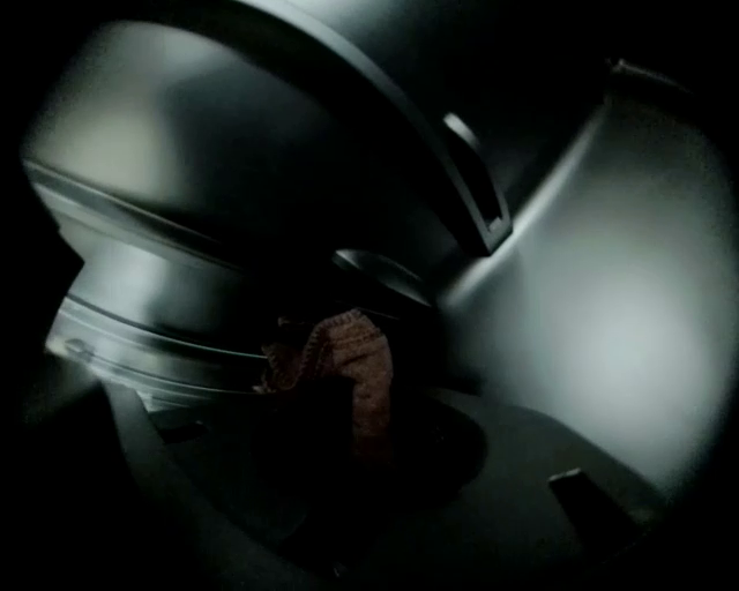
range to the bunched reddish-brown cloth at <348, 352>	9.8cm
the spot at pixel <367, 357> to the bunched reddish-brown cloth at <348, 352> straight line	1.2cm
camera depth of the spot at pixel <328, 371>	10.0cm
the spot at pixel <340, 348> depth	9.9cm
the spot at pixel <367, 357> camera distance	9.8cm
d(the spot at pixel <340, 348>, the spot at pixel <328, 371>)	1.7cm
